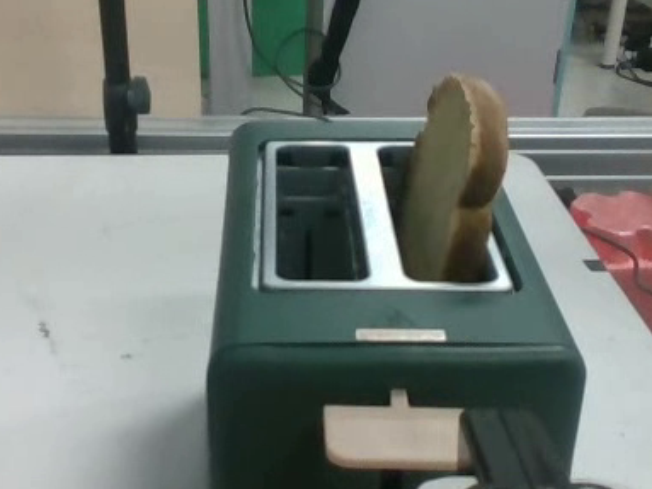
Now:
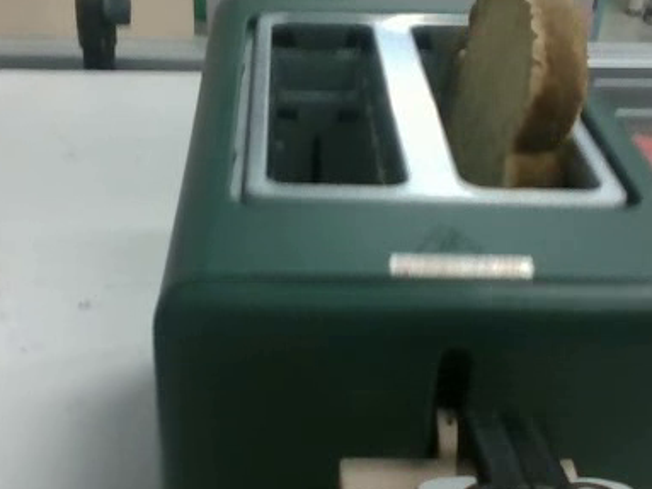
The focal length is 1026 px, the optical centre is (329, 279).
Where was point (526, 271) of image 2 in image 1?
[442, 339]
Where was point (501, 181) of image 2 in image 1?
[435, 266]
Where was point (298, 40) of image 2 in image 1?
[295, 160]
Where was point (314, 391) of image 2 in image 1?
[308, 415]
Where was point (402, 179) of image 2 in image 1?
[366, 275]
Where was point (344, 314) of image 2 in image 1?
[327, 367]
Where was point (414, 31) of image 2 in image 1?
[379, 152]
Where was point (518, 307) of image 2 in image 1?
[436, 361]
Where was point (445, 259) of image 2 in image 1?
[391, 330]
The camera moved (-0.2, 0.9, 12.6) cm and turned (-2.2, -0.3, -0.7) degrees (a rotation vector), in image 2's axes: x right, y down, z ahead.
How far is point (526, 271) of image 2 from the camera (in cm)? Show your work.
Match in image 1: (442, 339)
Lens distortion: small
With the camera's turn undone = (442, 339) rotated by (2.2, 0.3, 0.7) degrees = (447, 301)
Disparity in x = 447 - 526 = -79 px
Pixels from centre = 447 - 329 = 118 px
Depth = (focal length * move right - pixels from centre * move ahead) / disparity = (1026 * (-0.2) - 118 * 12.6) / (-79) = (-205.2 - 1486.8) / (-79) = -1692 / (-79) = 21.4 cm
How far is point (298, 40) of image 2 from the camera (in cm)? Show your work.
Match in image 1: (295, 160)
Lens distortion: small
With the camera's turn undone = (295, 160) rotated by (2.2, 0.3, 0.7) degrees = (302, 120)
Disparity in y = 120 - 40 = 80 px
Pixels from centre = 120 - 279 = -159 px
Depth = (focal length * move down - pixels from centre * move ahead) / disparity = (1026 * 0.9 - (-159) * 12.6) / 80 = (923.4 - (-2003.4)) / 80 = 2926.8 / 80 = 36.6 cm
